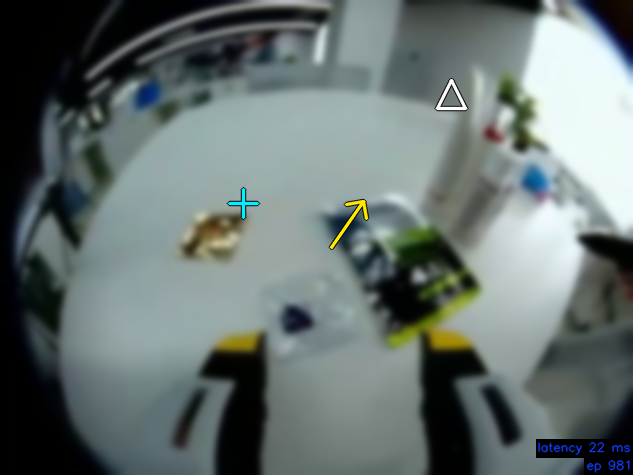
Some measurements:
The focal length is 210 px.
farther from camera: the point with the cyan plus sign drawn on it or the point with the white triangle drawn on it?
Looks like the point with the white triangle drawn on it.
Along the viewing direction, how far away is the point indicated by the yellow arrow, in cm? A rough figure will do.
Estimated at 25 centimetres.
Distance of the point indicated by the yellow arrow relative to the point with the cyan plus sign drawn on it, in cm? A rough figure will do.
Roughly 14 centimetres.
